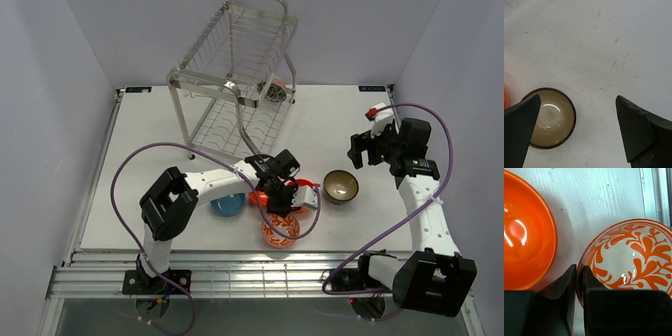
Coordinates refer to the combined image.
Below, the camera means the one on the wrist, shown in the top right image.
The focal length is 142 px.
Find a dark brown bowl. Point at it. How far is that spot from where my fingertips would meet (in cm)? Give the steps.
Where the fingertips would meet: at (577, 99), depth ~ 14.9 cm
Dark brown bowl: at (553, 117), depth ~ 31.0 cm
Forward = object depth - fingertip depth = 31.0 - 14.9 = 16.1 cm
Right of the fingertips ~ -6.1 cm
Down from the fingertips ~ 5.8 cm
Distance = sqrt(forward**2 + right**2 + down**2) = sqrt(16.1**2 + (-6.1)**2 + 5.8**2) = 18.2 cm
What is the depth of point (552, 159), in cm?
30.9
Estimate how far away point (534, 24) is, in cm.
34.1
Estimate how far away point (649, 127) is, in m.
0.077
